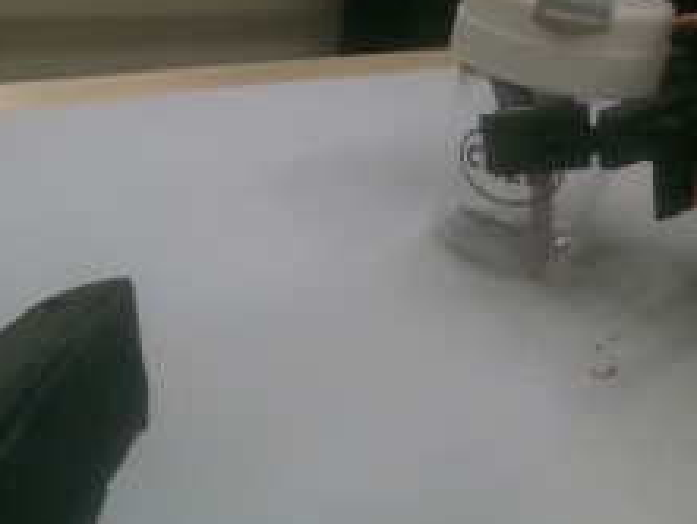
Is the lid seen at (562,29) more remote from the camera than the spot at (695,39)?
No
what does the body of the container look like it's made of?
it looks like clear plastic or glass.
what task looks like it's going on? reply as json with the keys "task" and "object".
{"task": "seems to be gripping or handling a container", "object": "clear bottle or cup with a pale lid"}
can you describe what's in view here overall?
a clear container with a pale lid and dark lettering stands on a whitish surface, with a black gripper-like part right up against it. a dark, blurry shape pokes in at the lower left, and there are a few small dark specks on the surface. behind it all there's a light wood-coloured edge and a dim background.
